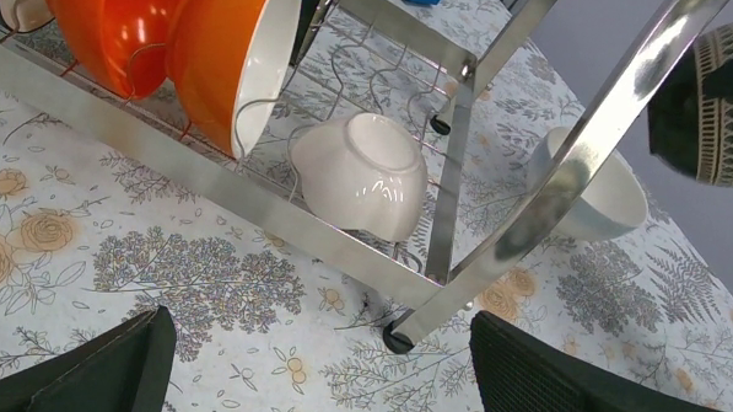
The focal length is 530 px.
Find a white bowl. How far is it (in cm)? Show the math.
Pixel: (356, 159)
Endpoints: (291, 154), (425, 188)
Size in the image = √((425 - 291)² + (188 - 154)²) = 138 px
True size ≈ 8.9 cm
Distance = focal length × true size / size in the image = 530 × 8.9 / 138 = 34.2 cm
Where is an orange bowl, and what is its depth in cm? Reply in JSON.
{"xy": [230, 41], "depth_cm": 27.0}
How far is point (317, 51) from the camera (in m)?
0.520
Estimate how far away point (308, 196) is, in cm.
33.6
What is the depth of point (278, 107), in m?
0.448
